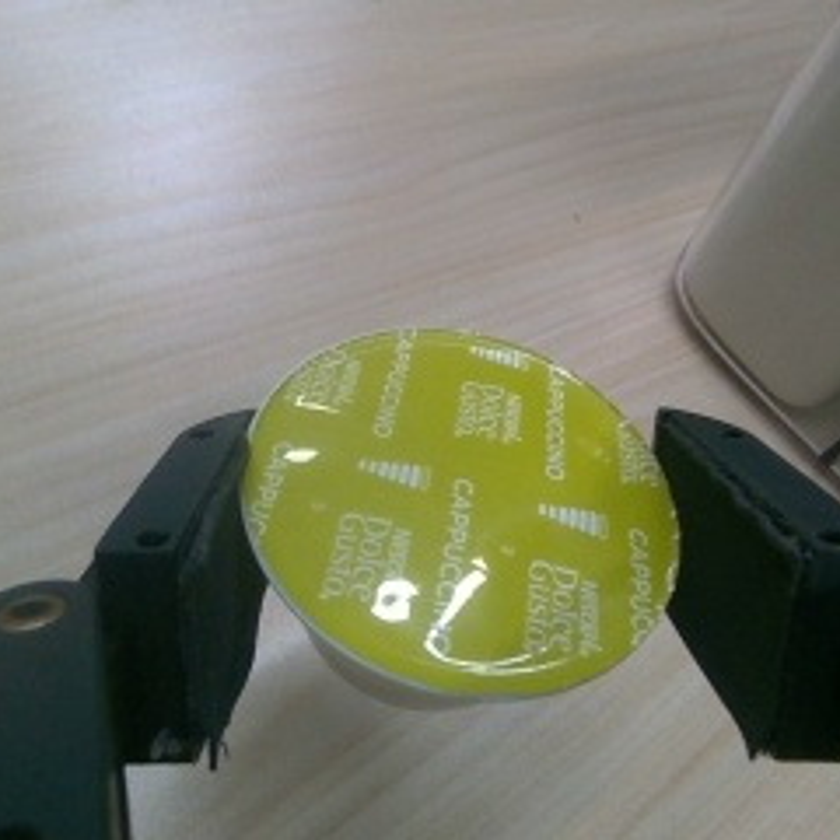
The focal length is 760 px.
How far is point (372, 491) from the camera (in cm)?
8.3
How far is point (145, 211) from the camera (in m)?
0.206
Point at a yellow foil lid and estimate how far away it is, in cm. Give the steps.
Pixel: (456, 502)
Edges: (243, 512), (673, 512)
Size in the image = 673 − 243 = 430 px
Real size ≈ 4.8 cm
Depth = focal length × real size / size in the image = 760 × 4.8 / 430 = 8.5 cm
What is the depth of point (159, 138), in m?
0.225
